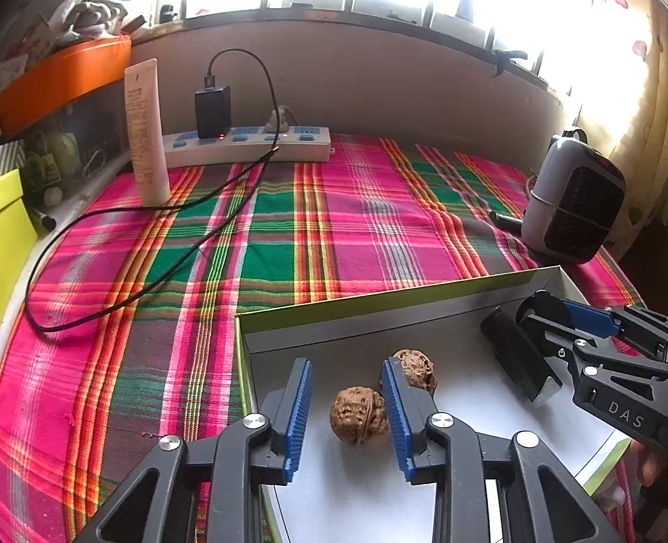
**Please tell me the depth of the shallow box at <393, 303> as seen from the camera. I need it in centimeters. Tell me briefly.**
Around 14.9 cm.

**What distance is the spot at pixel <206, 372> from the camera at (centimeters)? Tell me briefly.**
Around 13.7 cm.

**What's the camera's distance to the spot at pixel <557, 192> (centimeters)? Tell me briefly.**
Approximately 20.0 cm.

